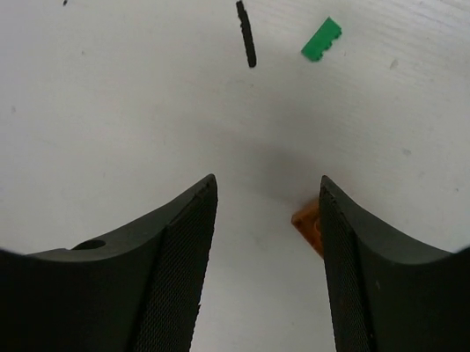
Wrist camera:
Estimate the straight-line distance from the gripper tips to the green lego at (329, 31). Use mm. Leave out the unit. 95
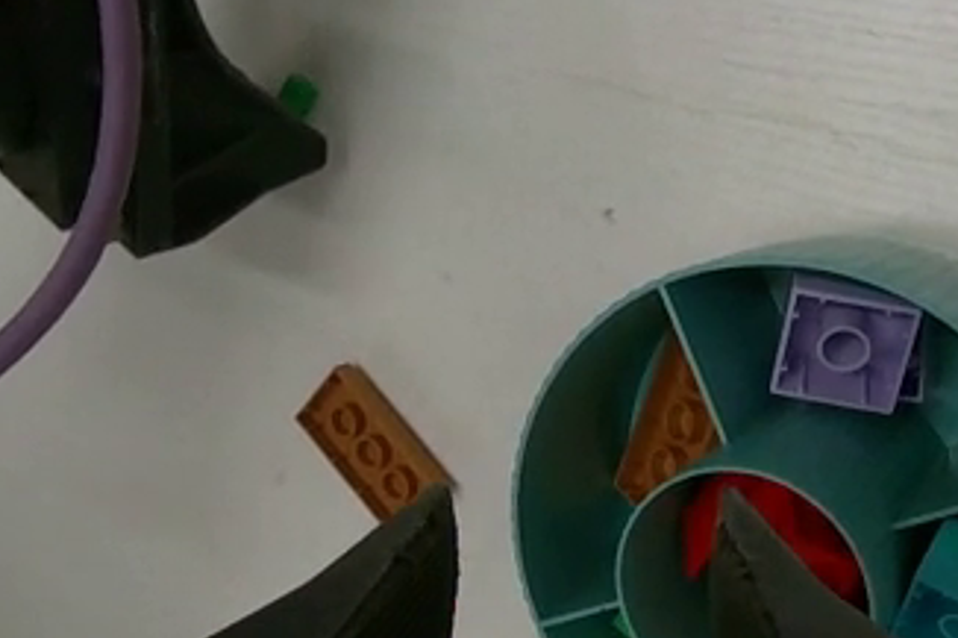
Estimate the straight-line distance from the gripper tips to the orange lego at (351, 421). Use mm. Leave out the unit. 306
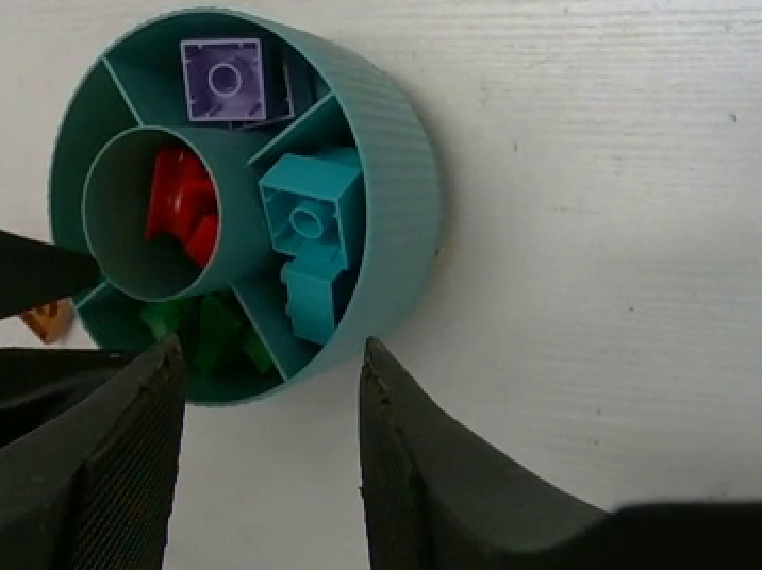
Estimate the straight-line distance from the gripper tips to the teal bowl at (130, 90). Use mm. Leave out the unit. 205
